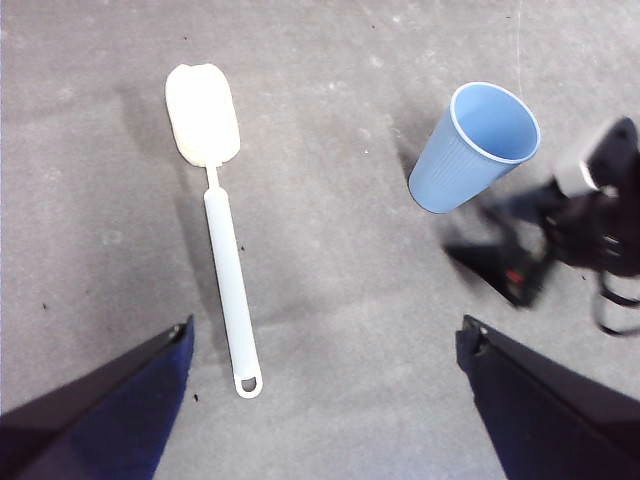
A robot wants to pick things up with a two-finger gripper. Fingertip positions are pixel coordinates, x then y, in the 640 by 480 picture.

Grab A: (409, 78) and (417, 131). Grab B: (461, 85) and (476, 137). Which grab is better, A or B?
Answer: B

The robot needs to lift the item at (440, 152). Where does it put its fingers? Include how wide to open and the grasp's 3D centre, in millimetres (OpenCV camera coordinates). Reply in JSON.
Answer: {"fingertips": [[428, 112], [491, 193]], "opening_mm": 90, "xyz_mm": [111, -76, 386]}

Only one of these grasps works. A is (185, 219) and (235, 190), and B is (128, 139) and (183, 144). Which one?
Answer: A

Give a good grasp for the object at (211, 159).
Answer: [[189, 208], [236, 200]]

